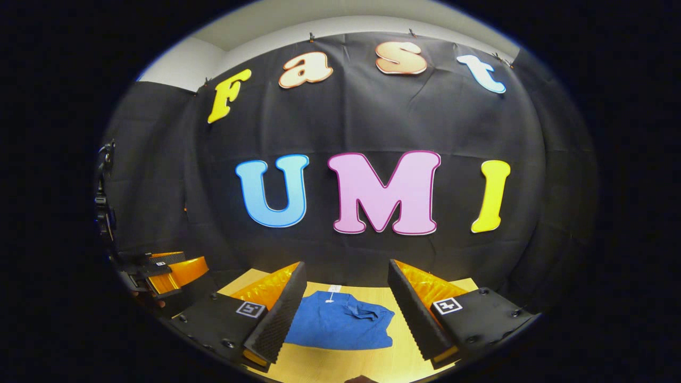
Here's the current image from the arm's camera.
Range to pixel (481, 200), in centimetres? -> About 46.7 cm
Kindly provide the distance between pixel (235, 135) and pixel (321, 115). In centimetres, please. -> About 38.8 cm
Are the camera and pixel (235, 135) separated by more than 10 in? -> Yes
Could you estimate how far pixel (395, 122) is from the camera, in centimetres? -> About 49.9 cm
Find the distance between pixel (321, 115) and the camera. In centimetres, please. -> About 55.3 cm
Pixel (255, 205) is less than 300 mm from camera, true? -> No
